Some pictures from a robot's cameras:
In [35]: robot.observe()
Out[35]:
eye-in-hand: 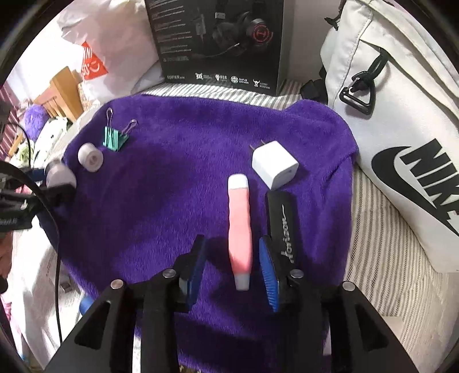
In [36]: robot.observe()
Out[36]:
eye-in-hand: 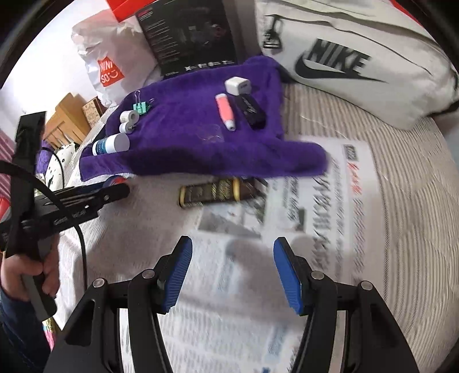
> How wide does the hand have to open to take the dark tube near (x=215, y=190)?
0.024 m
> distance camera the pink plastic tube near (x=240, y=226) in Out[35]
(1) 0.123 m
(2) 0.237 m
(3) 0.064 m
(1)
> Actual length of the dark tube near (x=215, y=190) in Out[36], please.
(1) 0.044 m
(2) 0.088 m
(2)
